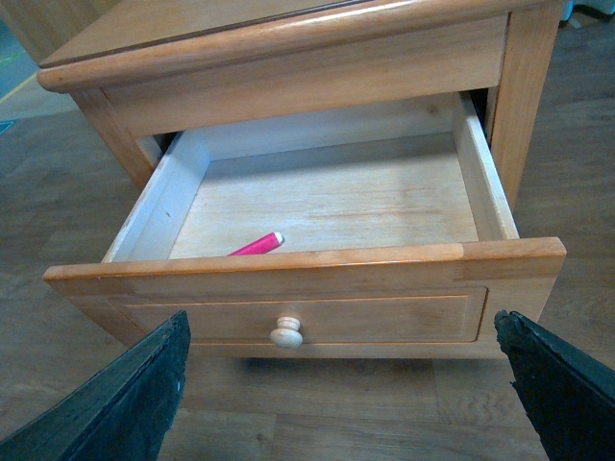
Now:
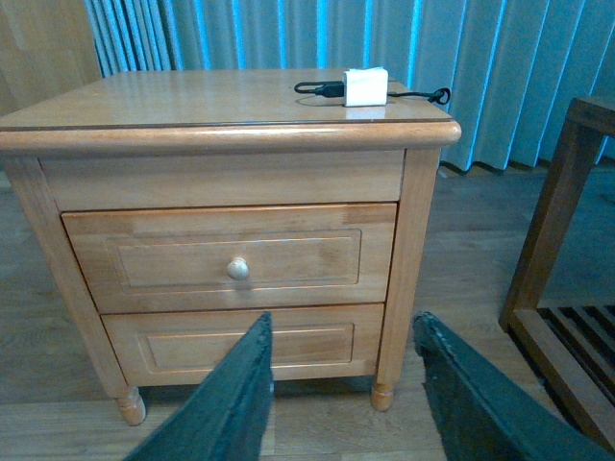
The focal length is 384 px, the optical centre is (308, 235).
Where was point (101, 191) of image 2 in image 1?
[164, 114]
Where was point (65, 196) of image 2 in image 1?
[134, 123]
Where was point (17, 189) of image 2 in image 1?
[93, 122]
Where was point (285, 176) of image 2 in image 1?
[352, 72]
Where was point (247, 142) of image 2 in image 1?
[301, 37]
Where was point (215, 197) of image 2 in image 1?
[277, 106]
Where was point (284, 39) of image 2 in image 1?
out of view
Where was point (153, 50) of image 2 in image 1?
out of view
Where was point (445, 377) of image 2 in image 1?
on the gripper
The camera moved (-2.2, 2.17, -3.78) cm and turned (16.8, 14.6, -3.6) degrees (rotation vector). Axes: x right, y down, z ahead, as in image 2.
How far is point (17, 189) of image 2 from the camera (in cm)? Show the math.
Same point in image 1: (93, 122)
Lens distortion: small
With the camera's turn undone = (93, 122) rotated by (-16.8, -14.6, 3.6) degrees = (-38, 209)
Shift in x = -38 − 17 = -55 px
Pixels from centre = -38 − 308 = -346 px
Depth = (focal length × move right − pixels from centre × move ahead) / shift = (384 × (-2.2) − (-346) × (-3.78)) / (-55) = (-844.8 − 1307.88) / (-55) = -2152.68 / (-55) = 39.1 cm
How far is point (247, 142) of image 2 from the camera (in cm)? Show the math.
Same point in image 1: (301, 37)
Lens distortion: small
With the camera's turn undone = (301, 37) rotated by (-16.8, -14.6, 3.6) degrees = (214, 157)
Shift in x = 214 − 247 = -33 px
Pixels from centre = 214 − 308 = -94 px
Depth = (focal length × move right − pixels from centre × move ahead) / shift = (384 × (-2.2) − (-94) × (-3.78)) / (-33) = (-844.8 − 355.32) / (-33) = -1200.12 / (-33) = 36.4 cm
